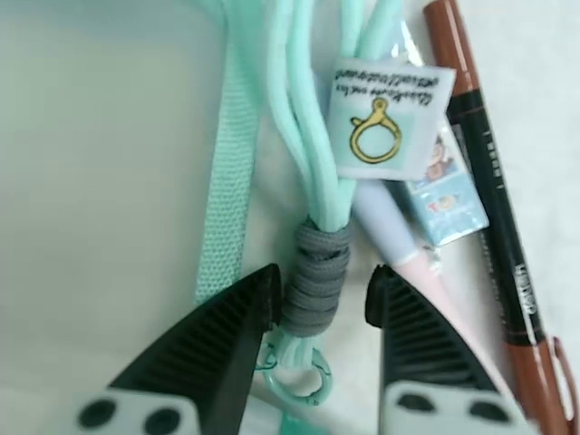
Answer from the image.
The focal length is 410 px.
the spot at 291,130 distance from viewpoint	10.9 cm.
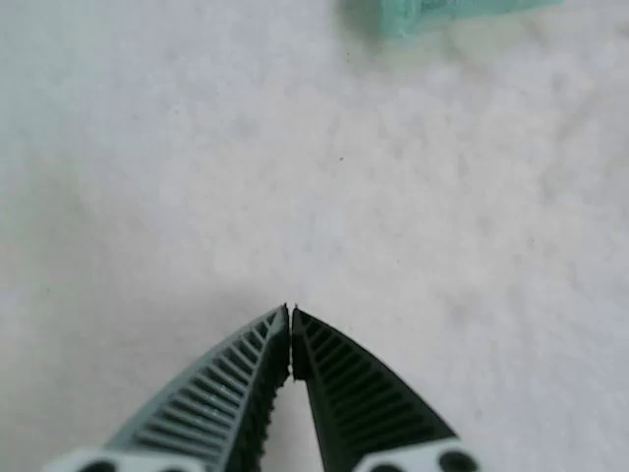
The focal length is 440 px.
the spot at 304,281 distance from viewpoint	14.5 cm.
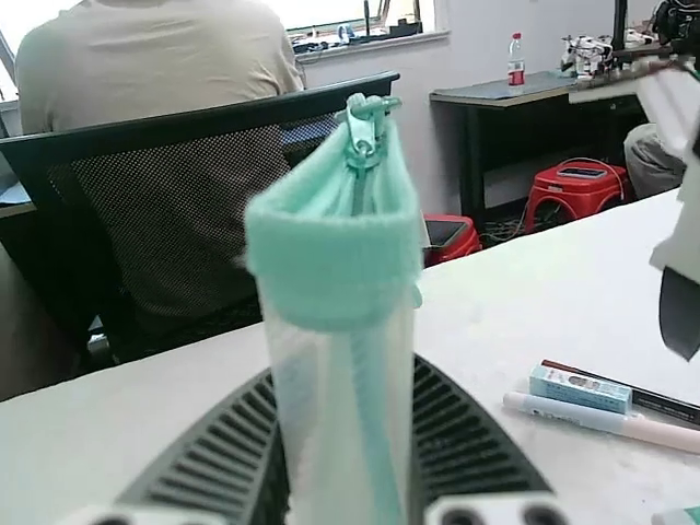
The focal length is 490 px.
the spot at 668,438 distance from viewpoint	25.6 cm.
